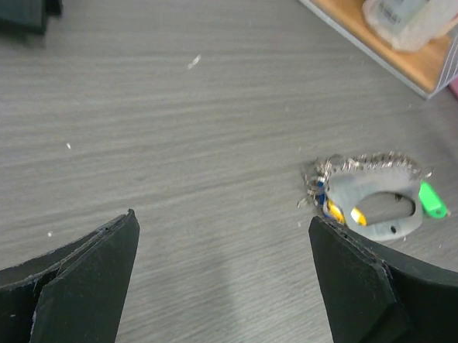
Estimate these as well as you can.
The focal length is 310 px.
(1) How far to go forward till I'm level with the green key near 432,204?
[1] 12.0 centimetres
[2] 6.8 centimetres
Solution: 1
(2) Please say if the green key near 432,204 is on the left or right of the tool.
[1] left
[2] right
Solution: 2
